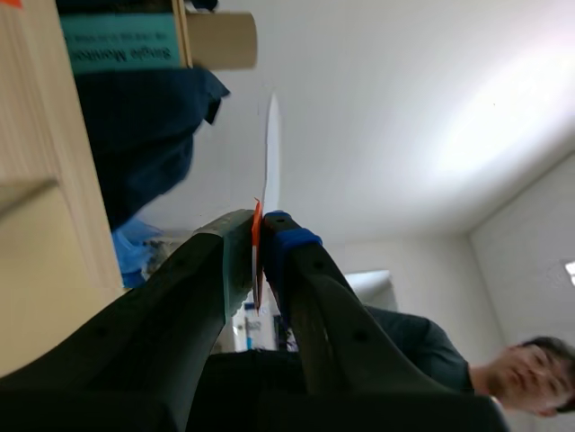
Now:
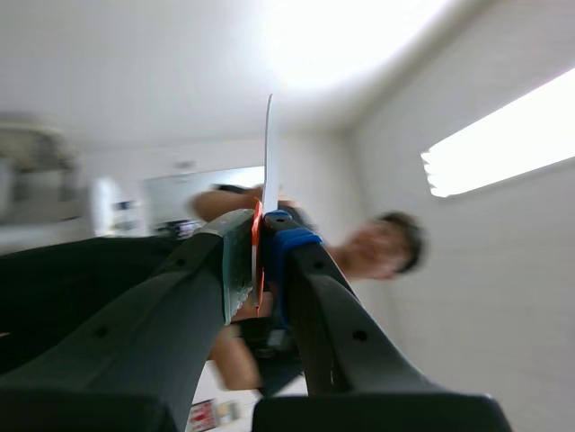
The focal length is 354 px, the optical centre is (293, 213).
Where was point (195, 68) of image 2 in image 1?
[327, 191]
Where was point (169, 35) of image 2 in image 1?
[310, 169]
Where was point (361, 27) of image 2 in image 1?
[483, 148]
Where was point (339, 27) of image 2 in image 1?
[461, 150]
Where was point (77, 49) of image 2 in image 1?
[239, 184]
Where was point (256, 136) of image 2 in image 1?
[374, 242]
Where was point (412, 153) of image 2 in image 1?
[549, 261]
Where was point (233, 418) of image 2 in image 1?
out of view
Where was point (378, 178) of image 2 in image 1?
[508, 286]
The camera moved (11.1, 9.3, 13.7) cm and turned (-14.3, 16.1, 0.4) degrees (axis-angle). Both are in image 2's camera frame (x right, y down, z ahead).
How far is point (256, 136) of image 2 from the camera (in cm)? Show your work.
Same point in image 1: (374, 242)
Lens distortion: small
Corrected for the turn = (374, 242) rotated by (14.3, -16.1, -0.4) degrees = (273, 153)
Shift in x = 273 - 256 = 17 px
Pixels from centre = 273 - 293 = -20 px
Depth = (focal length * move right - pixels from centre * move ahead) / shift = (354 * 11.1 - (-20) * 13.7) / 17 = (3929.4 - (-274)) / 17 = 4203.4 / 17 = 247.3 cm
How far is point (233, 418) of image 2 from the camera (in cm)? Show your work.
Same point in image 1: out of view, so can't triangulate
Depth by eye ~ 228.1 cm
